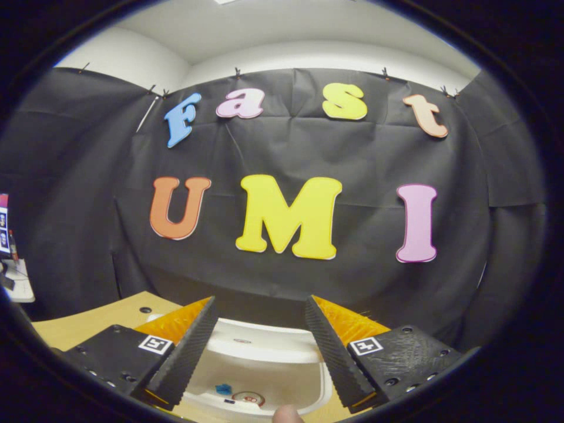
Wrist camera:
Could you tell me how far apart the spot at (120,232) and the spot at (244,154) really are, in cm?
Roughly 80.3 centimeters.
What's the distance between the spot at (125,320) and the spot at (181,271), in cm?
Roughly 36.6 centimeters.
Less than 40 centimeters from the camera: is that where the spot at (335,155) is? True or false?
False.
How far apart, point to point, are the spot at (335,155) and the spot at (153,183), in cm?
Roughly 83.2 centimeters.
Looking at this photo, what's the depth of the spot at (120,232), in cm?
Roughly 71.3 centimeters.
